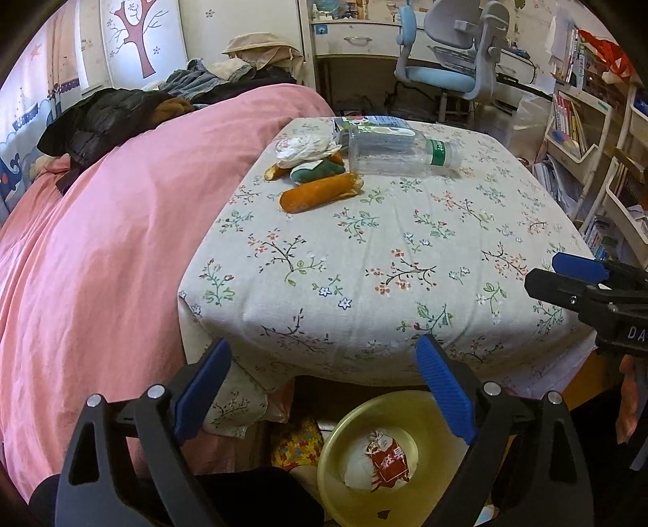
Taking 10 cm as the threshold, is point <374, 211> beyond it from the camera?
yes
So how far away from us is the orange peel seen at <319, 192> in this picture?
25 cm
How distant is the red-and-white wrapper seen at <386, 457> from the orange peel seen at <319, 192>?
49 cm
For my depth test, please say which of the green scrap seen at <319, 170> and the red-and-white wrapper seen at <386, 457> is the farther object.
the red-and-white wrapper
